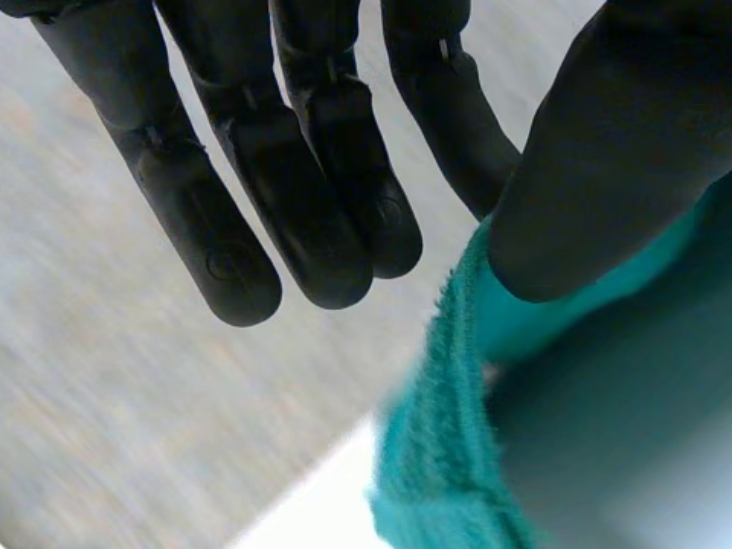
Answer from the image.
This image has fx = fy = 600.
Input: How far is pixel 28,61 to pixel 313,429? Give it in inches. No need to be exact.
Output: Close to 17 in.
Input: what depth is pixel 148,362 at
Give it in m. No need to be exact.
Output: Somewhere near 0.57 m.
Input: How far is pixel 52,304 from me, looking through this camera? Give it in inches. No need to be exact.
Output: Depth: 22 in.
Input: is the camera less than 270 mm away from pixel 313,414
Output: No
